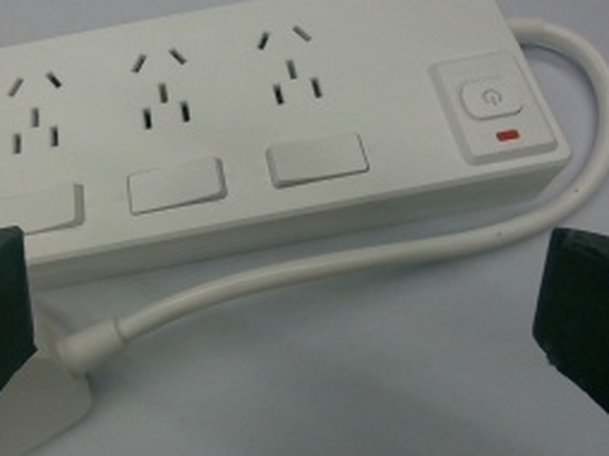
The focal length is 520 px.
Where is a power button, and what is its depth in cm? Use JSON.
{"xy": [492, 99], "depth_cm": 16.2}
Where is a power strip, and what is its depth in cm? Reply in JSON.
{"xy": [269, 121], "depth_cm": 16.8}
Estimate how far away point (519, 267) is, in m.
0.167
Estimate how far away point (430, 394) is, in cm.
15.4
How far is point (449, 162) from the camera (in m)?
0.157
